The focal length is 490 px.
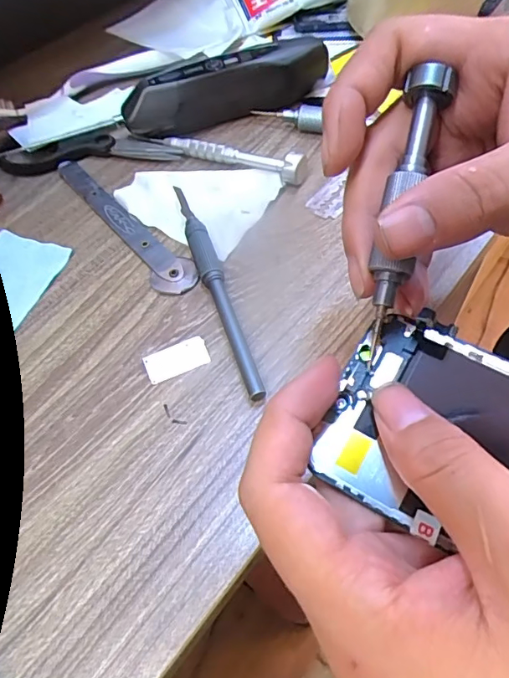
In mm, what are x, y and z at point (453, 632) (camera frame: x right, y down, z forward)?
(46, 68, 115)

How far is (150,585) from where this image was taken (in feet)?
0.633

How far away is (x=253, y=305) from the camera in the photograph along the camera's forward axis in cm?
26.5

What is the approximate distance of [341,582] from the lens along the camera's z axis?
12.6cm

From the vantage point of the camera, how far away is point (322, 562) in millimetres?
129

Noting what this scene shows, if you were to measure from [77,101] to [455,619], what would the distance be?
40.7 centimetres

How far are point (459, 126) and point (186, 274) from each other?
0.153 m

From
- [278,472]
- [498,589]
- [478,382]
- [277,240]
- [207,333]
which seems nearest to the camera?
[498,589]

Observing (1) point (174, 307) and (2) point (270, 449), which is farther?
(1) point (174, 307)

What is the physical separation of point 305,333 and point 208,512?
3.90 inches

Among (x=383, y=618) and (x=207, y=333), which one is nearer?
(x=383, y=618)

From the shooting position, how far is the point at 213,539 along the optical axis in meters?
0.201

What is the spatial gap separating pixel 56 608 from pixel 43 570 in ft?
0.052

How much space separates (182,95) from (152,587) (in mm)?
290

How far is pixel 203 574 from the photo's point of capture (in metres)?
0.194

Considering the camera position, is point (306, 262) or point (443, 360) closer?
point (443, 360)

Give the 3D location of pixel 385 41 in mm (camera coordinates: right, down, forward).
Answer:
(45, -102, 170)

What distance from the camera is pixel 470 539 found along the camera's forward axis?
0.127m

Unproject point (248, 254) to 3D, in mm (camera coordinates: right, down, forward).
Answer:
(-4, -48, 284)

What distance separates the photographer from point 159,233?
0.974 ft

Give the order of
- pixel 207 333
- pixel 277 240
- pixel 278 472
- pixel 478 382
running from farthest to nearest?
pixel 277 240
pixel 207 333
pixel 478 382
pixel 278 472

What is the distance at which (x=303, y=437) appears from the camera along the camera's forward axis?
154 mm
